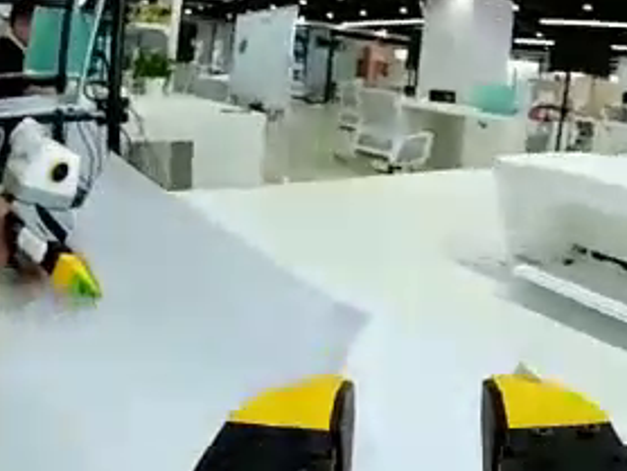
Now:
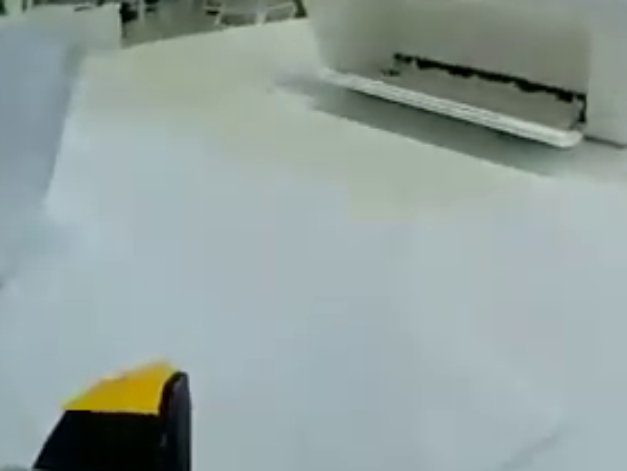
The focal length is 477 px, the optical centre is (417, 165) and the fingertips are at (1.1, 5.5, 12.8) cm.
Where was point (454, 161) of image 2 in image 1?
[623, 362]
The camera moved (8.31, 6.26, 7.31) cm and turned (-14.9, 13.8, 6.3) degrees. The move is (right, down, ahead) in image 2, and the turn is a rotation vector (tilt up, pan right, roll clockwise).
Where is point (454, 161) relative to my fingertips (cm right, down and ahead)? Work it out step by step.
Same point in image 1: (623, 362)
Lens distortion: too large to triangulate
Estimated depth ≈ 38.4 cm
Right of the camera = (x - centre x) × depth / focal length = (454 - 417) × 38.4 / 477 = 3.0 cm
Down from the camera = (y - centre y) × depth / focal length = (161 - 165) × 38.4 / 477 = -0.3 cm
From the fingertips = (right, down, depth) - fingertips = (3.0, -0.3, 38.4) - (1.1, 5.5, 12.8) = (1.9, -5.8, 25.6) cm
Would closing now pinch that exact spot? no
